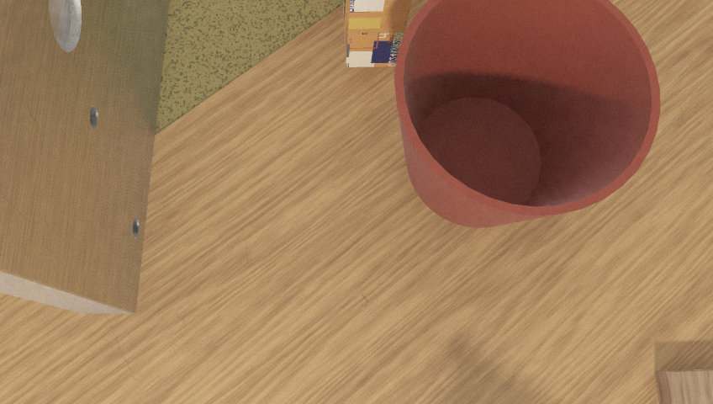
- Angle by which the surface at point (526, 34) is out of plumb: 10°
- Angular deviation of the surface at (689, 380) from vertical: 90°
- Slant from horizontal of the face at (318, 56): 0°
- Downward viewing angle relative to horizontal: 75°
